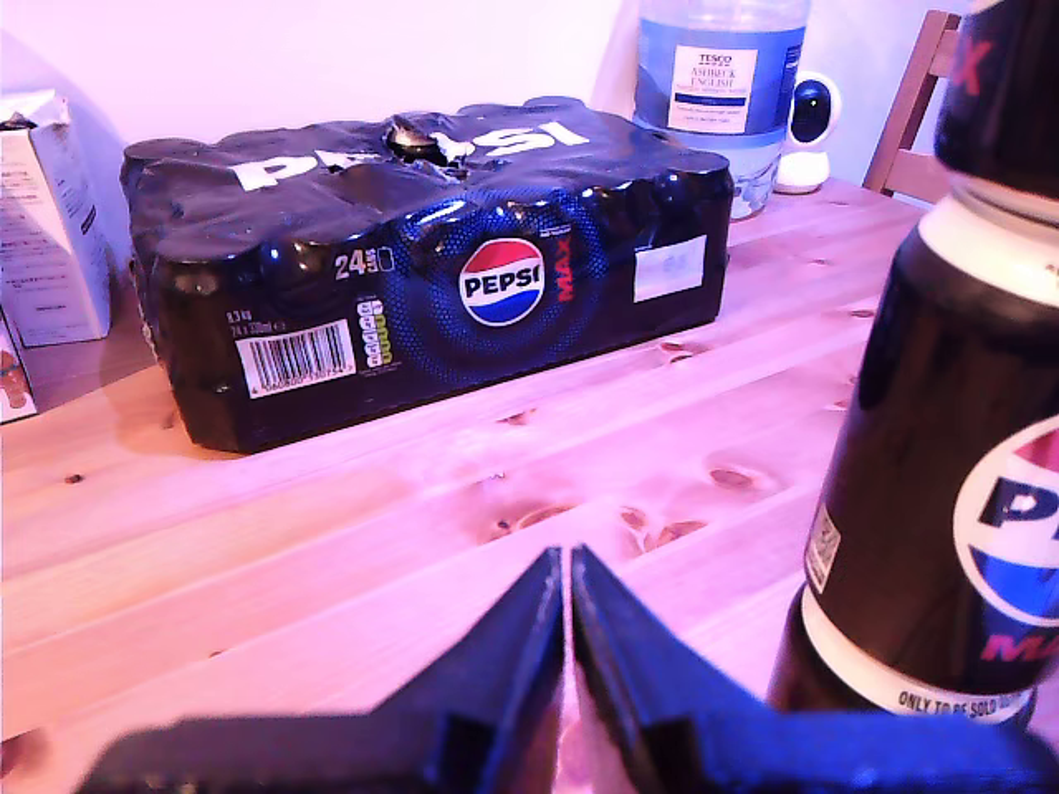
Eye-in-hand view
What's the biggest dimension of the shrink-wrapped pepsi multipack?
38.4 cm
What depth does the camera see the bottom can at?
15.5 cm
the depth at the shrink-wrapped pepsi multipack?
44.2 cm
